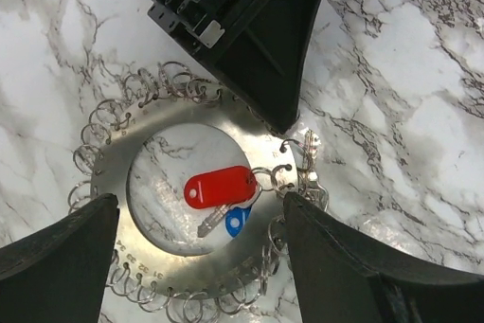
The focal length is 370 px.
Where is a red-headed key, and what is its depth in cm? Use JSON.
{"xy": [228, 186], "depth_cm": 23.3}
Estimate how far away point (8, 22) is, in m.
0.294
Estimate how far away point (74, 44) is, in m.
0.277
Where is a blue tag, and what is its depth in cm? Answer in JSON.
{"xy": [237, 216], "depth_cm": 23.5}
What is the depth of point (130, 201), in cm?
25.5
